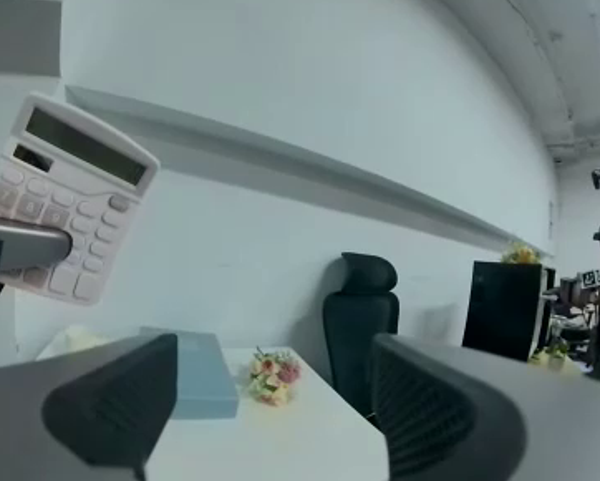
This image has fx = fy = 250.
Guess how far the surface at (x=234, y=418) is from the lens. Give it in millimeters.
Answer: It's roughly 496 millimeters from the lens.
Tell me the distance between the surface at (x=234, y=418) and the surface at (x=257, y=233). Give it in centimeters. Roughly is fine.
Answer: ~60 centimeters
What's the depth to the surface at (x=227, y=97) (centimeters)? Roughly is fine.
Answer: I'd say 65 centimeters.
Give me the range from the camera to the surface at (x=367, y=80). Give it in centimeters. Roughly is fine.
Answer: Close to 92 centimeters.
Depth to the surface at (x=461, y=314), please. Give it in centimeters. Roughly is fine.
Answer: I'd estimate 182 centimeters.
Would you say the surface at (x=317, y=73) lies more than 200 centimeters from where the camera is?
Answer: no
